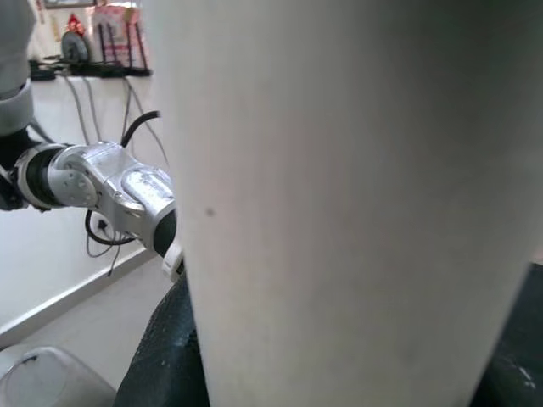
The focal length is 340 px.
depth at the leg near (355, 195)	4.5 centimetres
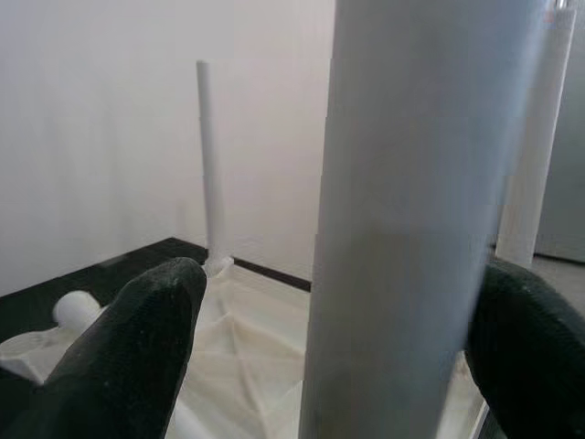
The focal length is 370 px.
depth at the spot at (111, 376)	6.1 centimetres
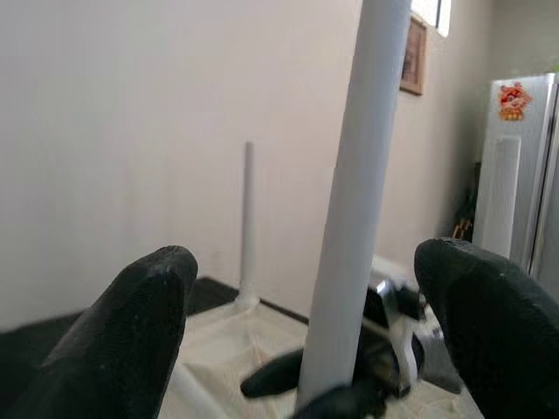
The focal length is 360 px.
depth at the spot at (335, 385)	18.8 centimetres
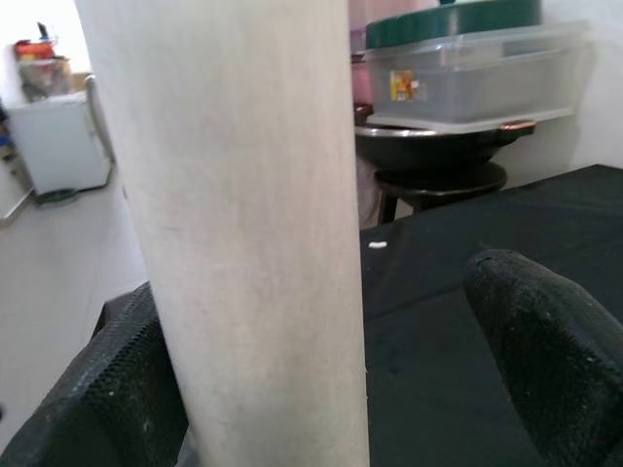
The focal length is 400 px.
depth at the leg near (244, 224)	5.1 centimetres
